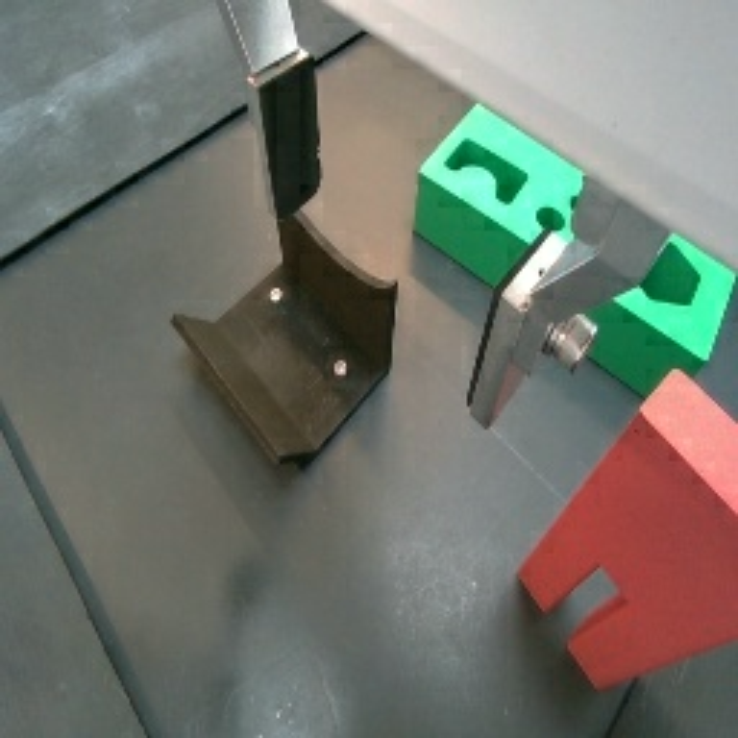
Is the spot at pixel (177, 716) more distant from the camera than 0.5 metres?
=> nope
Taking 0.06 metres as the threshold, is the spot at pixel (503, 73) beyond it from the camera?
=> yep
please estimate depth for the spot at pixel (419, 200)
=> ~0.385 metres
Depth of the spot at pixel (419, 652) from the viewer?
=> ~0.260 metres
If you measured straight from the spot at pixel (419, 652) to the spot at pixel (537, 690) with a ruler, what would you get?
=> ~0.068 metres
